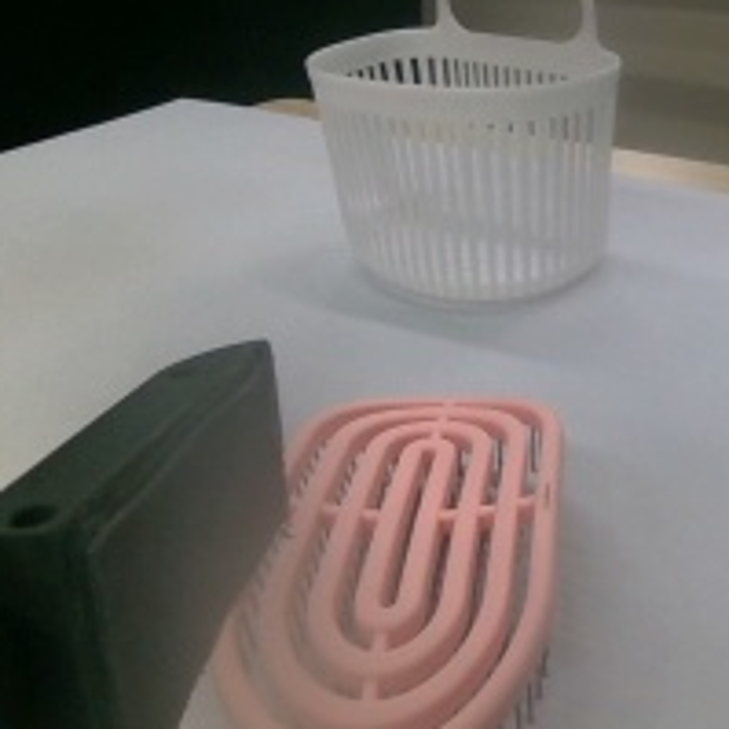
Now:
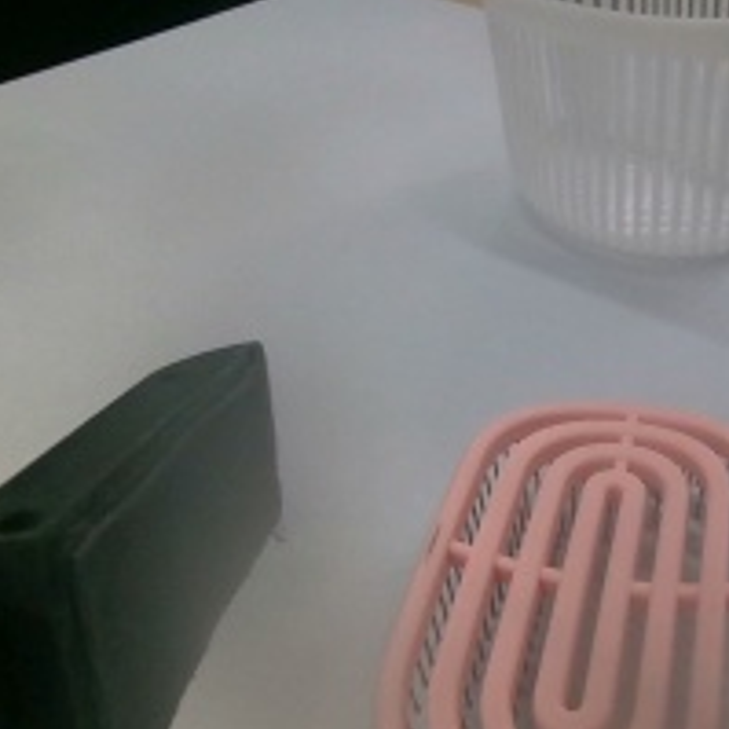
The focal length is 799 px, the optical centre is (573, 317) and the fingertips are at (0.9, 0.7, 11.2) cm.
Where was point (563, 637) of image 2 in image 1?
[379, 557]
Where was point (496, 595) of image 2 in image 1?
[323, 534]
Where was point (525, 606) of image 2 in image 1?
[347, 537]
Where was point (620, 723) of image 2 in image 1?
[430, 616]
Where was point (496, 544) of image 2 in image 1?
[322, 496]
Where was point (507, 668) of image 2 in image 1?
[331, 585]
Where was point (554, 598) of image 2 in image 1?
[374, 531]
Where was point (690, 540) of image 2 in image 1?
[491, 476]
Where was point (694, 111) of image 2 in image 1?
[497, 169]
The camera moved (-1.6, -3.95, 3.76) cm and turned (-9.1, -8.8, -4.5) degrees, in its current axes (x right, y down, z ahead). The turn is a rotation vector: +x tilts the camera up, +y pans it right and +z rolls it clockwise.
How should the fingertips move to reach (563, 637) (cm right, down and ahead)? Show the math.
Same point in image 1: (379, 557)
Lens distortion: small
Corrected for the turn = (379, 557) rotated by (9.1, 8.8, 4.5) degrees = (497, 409)
Parallax in y = 409 - 637 = -228 px
Pixels from centre = 409 - 317 = 92 px
Depth = (focal length * move down - pixels from centre * move ahead) / parallax = (799 * (-3.95) - 92 * 3.76) / (-228) = (-3156.05 - 345.92) / (-228) = -3501.97 / (-228) = 15.4 cm
Right of the camera = (x - centre x) * depth / focal length = (563 - 573) * 15.4 / 799 = -0.2 cm
Down from the camera = (y - centre y) * depth / focal length = (637 - 317) * 15.4 / 799 = 6.2 cm
Offset = (right, down, depth) - fingertips = (-0.2, 6.2, 15.4) - (0.9, 0.7, 11.2) = (-1.1, 5.5, 4.2) cm
Between the fingers? no
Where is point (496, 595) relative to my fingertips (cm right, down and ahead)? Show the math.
Same point in image 1: (323, 534)
Lens distortion: small
Corrected for the turn = (323, 534) rotated by (9.1, 8.8, 4.5) degrees = (447, 383)
Parallax in y = 383 - 595 = -212 px
Pixels from centre = 383 - 317 = 66 px
Depth = (focal length * move down - pixels from centre * move ahead) / parallax = (799 * (-3.95) - 66 * 3.76) / (-212) = (-3156.05 - 248.16) / (-212) = -3404.21 / (-212) = 16.1 cm
Right of the camera = (x - centre x) * depth / focal length = (496 - 573) * 16.1 / 799 = -1.6 cm
Down from the camera = (y - centre y) * depth / focal length = (595 - 317) * 16.1 / 799 = 5.6 cm
Offset = (right, down, depth) - fingertips = (-1.6, 5.6, 16.1) - (0.9, 0.7, 11.2) = (-2.5, 4.9, 4.9) cm
Between the fingers? no
